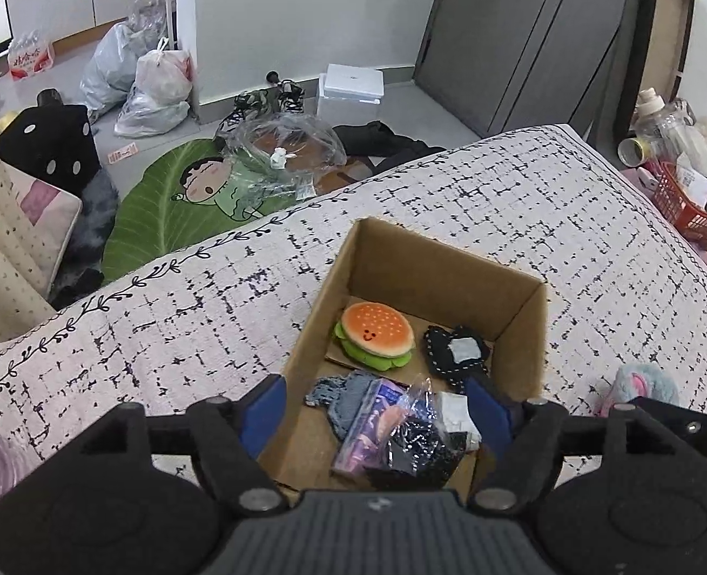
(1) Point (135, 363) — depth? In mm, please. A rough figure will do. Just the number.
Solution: 288
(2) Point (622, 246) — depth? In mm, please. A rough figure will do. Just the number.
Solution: 450
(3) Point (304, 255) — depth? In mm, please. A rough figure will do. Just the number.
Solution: 374
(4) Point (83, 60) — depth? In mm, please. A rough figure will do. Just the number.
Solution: 1390
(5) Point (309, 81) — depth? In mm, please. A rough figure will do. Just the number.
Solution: 1258
